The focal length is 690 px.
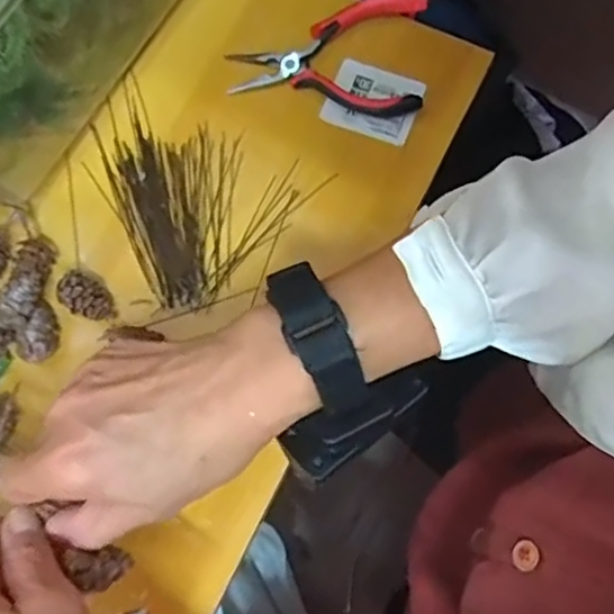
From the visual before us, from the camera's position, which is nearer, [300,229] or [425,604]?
[425,604]

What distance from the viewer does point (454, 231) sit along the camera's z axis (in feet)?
0.92

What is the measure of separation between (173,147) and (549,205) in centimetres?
26.6

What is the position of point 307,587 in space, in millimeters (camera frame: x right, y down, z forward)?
(1, 332, 825)

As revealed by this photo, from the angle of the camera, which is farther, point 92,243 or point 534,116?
point 534,116

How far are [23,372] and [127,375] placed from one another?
0.17 metres

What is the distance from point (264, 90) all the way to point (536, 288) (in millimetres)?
252

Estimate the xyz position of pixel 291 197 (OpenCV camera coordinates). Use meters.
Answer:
(-0.009, -0.070, 0.438)

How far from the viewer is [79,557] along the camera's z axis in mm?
315

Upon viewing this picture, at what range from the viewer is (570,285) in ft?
0.89

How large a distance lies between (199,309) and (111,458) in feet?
0.51

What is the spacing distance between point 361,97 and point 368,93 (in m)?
0.01

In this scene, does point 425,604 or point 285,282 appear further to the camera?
point 425,604

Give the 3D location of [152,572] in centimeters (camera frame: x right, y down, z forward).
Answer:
(-8.6, 14.8, 39.4)

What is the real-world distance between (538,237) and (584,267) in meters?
0.02

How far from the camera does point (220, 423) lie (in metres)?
0.28

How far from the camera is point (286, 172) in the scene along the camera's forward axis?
442 millimetres

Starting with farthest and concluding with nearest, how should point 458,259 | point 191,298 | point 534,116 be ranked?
point 534,116, point 191,298, point 458,259

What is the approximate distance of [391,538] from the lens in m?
0.84

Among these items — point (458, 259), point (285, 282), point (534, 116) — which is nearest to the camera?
point (458, 259)

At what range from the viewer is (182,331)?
42.1cm

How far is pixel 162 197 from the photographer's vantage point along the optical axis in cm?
44.6

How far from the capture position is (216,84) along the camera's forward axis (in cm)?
46.3
